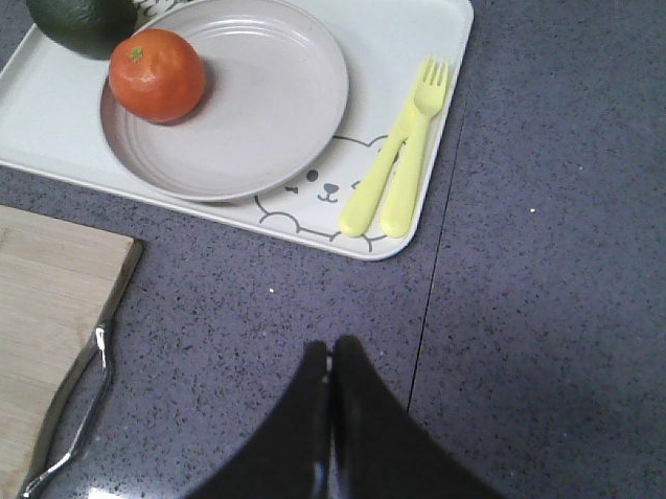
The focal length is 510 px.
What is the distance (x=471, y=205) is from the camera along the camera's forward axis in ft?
1.28

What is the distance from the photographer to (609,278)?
1.192ft

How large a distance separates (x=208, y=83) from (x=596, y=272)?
1.124 ft

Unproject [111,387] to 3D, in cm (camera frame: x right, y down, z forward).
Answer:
(-15.1, 9.4, 35.4)

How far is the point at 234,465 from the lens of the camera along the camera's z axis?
7.0cm

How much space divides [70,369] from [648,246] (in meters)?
0.41

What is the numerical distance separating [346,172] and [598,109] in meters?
0.21

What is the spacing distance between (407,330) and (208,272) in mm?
151

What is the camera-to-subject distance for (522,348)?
34.9 centimetres

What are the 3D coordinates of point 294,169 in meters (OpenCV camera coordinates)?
(-0.029, -0.061, 0.390)

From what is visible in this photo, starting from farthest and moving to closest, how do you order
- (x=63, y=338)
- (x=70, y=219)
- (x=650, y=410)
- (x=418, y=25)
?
(x=418, y=25), (x=70, y=219), (x=63, y=338), (x=650, y=410)

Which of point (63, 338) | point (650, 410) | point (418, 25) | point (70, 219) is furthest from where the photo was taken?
point (418, 25)

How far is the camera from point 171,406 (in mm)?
347

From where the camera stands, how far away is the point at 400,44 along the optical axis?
0.45 meters

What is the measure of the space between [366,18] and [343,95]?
102 millimetres

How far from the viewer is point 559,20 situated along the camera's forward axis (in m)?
0.45

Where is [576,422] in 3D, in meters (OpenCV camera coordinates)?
(0.153, 0.108, 0.330)

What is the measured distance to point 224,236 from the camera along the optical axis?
1.285 ft

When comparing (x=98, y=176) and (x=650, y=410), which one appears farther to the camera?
(x=98, y=176)

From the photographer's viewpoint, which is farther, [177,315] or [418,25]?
[418,25]

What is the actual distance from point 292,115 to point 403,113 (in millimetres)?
92

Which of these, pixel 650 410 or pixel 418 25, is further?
pixel 418 25

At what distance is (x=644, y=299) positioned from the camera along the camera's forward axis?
35.6cm
